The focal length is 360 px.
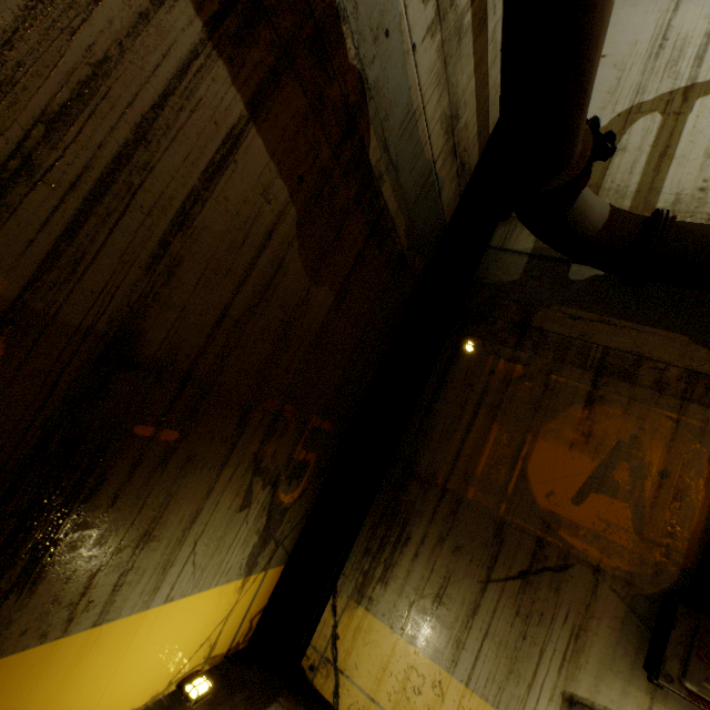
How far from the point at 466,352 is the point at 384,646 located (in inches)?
113

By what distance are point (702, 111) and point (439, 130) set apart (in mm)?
3101

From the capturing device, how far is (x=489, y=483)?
3.33 m

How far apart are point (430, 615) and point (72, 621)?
106 inches

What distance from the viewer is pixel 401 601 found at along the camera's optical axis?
3252 millimetres

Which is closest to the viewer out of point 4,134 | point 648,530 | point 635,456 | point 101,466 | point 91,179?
point 4,134

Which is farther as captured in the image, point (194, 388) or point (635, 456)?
point (635, 456)

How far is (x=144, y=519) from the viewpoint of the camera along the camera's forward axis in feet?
6.20

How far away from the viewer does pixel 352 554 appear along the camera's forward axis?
3537 millimetres

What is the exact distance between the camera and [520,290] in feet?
12.7

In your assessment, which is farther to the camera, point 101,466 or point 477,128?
point 477,128

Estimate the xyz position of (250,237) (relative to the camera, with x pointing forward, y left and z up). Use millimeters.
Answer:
(1870, 552, 617)

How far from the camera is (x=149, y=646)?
88.2 inches

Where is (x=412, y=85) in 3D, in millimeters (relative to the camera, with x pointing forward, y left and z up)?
(2668, -429, 2022)

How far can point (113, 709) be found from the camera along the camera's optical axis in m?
2.16

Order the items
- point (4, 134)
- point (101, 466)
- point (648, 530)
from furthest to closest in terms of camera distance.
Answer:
point (648, 530)
point (101, 466)
point (4, 134)

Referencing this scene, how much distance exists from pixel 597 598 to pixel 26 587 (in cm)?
366

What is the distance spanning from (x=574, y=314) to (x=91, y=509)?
4103mm

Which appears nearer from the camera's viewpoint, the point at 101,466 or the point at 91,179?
the point at 91,179

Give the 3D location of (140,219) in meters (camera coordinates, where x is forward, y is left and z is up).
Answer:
(1.40, 0.84, 0.53)

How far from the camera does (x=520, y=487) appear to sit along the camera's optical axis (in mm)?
3236

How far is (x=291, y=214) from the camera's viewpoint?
206 centimetres

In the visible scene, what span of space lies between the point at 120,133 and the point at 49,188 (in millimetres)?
310
